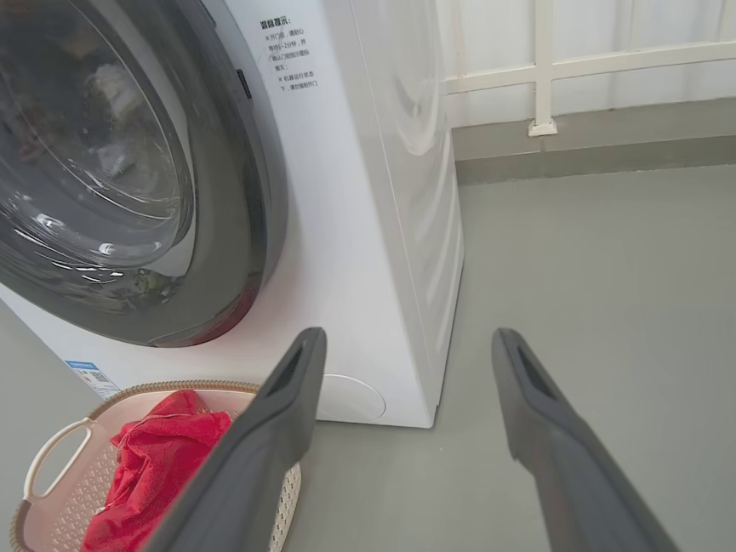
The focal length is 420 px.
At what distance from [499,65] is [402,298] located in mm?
808

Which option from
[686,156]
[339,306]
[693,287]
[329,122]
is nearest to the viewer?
[329,122]

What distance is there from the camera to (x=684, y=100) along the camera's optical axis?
961 mm

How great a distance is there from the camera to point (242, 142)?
0.937 feet

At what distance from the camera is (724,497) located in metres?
0.381

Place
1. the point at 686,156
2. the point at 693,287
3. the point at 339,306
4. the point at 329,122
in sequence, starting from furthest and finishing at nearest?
the point at 686,156, the point at 693,287, the point at 339,306, the point at 329,122

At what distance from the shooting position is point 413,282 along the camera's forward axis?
0.437m

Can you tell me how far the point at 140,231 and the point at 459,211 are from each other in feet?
1.538

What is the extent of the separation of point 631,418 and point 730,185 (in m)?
0.639

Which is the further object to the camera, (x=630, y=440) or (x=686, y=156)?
(x=686, y=156)

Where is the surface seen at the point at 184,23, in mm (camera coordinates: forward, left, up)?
(246, 108, 149)

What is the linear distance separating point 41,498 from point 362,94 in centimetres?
54.4

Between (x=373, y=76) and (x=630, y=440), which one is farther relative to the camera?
(x=630, y=440)

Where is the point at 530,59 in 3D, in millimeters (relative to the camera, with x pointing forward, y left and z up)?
(928, -374, 501)

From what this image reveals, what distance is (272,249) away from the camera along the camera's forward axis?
1.155 feet

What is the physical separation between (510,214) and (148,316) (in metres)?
0.726

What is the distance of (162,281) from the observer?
431 millimetres

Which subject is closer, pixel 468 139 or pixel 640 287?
pixel 640 287

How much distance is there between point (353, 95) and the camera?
0.296m

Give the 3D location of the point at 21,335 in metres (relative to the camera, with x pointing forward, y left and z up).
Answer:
(1.019, 0.825, -0.142)

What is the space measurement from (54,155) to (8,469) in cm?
55.0

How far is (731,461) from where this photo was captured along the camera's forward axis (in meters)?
0.405

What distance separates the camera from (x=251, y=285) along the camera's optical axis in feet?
1.233
